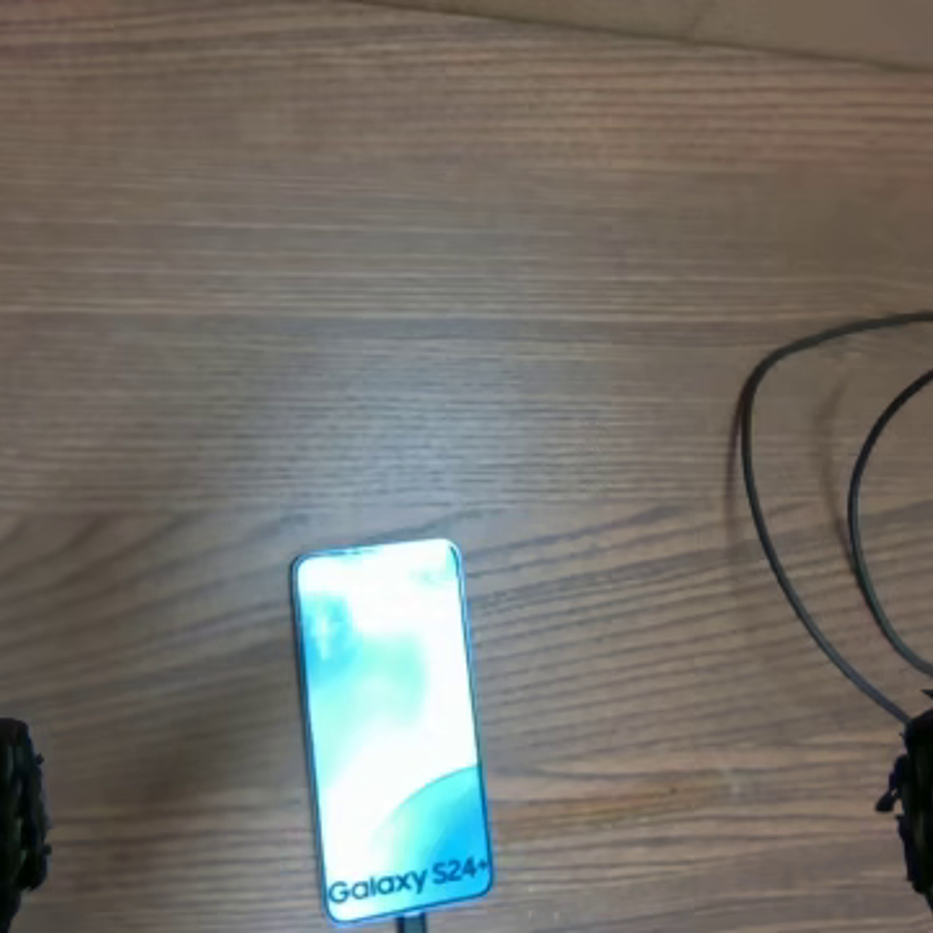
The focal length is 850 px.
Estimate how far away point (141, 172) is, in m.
0.38
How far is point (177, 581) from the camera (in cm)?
36.4
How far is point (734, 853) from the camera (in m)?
0.41
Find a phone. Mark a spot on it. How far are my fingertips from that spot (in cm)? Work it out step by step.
Where the fingertips would meet: at (439, 766), depth: about 9.5 cm
Phone: at (384, 659), depth: about 37.1 cm
Ahead = object depth - fingertip depth = 37.1 - 9.5 = 27.6 cm
Right of the fingertips: about -2.7 cm
Down from the fingertips: about 5.0 cm
Total distance = sqrt(ahead^2 + right^2 + down^2) = sqrt(27.6^2 + (-2.7)^2 + 5.0^2) = 28.2 cm
